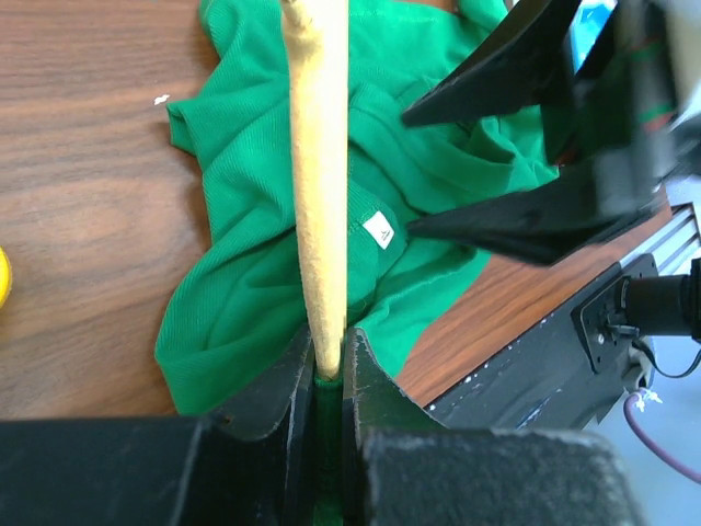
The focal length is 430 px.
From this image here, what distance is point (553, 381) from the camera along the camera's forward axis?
1.256 feet

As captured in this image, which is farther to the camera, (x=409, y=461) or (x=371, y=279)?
(x=371, y=279)

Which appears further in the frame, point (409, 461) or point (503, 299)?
point (503, 299)

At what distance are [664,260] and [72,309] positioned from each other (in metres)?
0.661

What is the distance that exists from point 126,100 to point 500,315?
30.2 centimetres

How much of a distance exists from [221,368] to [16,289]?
0.295 ft

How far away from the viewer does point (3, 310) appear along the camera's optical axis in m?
0.173

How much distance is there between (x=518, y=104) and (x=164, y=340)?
0.222 m

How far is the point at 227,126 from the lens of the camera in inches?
8.27

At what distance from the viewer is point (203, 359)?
19.4 centimetres

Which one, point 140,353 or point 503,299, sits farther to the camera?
point 503,299

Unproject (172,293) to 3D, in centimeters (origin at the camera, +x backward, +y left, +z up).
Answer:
(-21.1, 9.2, -1.3)

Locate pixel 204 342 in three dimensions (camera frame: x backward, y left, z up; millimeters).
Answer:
(-200, 72, -36)

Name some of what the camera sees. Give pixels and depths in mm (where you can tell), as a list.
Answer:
- hanger [317,164]
- white label [379,230]: 215 mm

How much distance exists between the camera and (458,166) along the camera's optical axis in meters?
0.278

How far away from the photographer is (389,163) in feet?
0.844

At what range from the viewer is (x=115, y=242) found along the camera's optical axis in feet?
0.652

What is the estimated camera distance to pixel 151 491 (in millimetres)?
31
